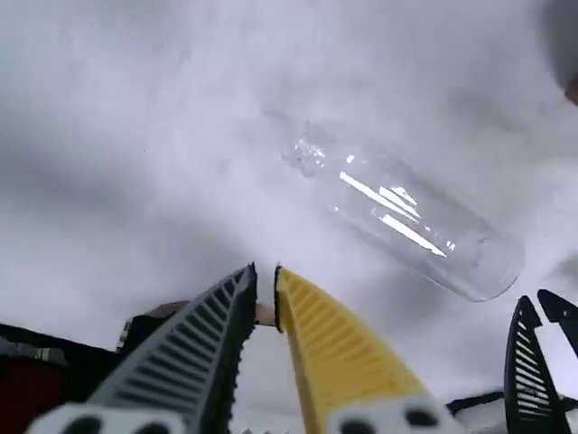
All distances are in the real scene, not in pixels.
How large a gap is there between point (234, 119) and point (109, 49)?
0.054 m

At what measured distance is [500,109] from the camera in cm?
17.1

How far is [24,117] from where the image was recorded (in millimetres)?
174

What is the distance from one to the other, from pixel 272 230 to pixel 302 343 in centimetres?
11.1

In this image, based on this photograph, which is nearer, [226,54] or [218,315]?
[218,315]

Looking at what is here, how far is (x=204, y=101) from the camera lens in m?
0.170

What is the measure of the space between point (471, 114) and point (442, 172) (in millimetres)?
28

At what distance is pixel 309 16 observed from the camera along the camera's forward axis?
0.497ft

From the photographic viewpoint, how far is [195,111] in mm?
172

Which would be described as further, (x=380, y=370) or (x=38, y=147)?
(x=38, y=147)

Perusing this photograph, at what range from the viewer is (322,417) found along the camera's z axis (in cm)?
7.9

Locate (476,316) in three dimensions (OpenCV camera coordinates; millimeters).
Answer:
(111, 59, 244)

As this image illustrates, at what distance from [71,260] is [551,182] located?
24.4 cm

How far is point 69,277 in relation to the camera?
22.7cm

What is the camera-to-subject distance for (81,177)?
0.625 feet

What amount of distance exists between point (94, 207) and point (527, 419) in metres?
0.218

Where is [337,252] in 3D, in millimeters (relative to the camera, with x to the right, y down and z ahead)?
(25, 18, 215)

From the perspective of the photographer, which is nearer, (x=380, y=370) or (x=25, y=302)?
(x=380, y=370)

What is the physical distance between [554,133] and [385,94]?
7.7 cm

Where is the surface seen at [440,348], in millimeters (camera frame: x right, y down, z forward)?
(96, 84, 263)

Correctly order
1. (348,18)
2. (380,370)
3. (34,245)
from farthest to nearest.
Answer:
(34,245) → (348,18) → (380,370)

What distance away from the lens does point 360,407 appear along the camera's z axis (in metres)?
0.079

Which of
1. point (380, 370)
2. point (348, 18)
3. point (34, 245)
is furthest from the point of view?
point (34, 245)
